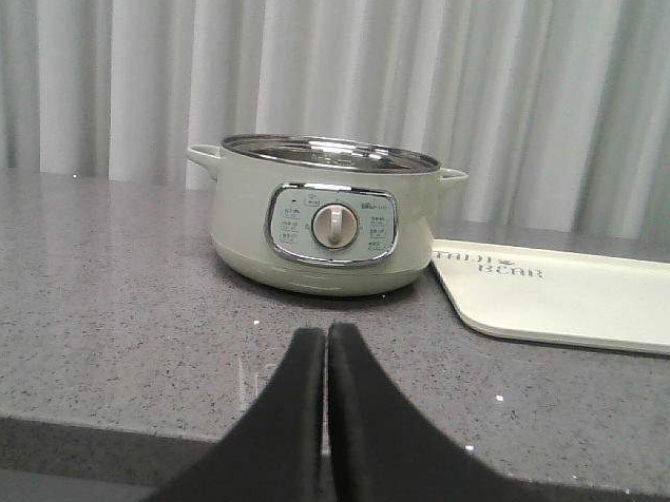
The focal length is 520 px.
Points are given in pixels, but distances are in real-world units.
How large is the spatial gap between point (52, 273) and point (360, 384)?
496 mm

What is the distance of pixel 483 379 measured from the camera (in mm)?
409

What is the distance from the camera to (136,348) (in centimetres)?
39.2

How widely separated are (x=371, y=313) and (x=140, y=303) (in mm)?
210

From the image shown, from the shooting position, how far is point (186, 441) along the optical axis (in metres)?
0.31

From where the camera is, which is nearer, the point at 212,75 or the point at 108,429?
the point at 108,429

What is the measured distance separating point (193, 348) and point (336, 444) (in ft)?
1.06

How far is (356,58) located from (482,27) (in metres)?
0.22

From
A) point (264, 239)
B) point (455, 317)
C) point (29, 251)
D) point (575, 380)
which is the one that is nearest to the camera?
point (575, 380)

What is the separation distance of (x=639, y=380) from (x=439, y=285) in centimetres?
21.1

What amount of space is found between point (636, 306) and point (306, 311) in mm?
366

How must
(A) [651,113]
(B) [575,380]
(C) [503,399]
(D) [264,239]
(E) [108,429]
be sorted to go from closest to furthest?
1. (E) [108,429]
2. (C) [503,399]
3. (B) [575,380]
4. (D) [264,239]
5. (A) [651,113]

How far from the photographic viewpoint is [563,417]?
0.37m

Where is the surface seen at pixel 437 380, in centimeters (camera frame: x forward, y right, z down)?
(39.9, 7.6, 9.7)

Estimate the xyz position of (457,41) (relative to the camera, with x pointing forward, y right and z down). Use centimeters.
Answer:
(86.4, 20.3, -34.8)

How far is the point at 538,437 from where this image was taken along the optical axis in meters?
0.35

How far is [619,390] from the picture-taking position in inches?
16.39

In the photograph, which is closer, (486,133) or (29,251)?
(29,251)

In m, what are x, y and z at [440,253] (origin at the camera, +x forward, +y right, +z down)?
(0.692, 0.139, 0.003)

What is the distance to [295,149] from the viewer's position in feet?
2.16

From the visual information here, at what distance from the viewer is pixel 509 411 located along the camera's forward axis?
0.37 meters

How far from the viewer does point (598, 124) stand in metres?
0.89

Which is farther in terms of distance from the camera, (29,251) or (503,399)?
(29,251)
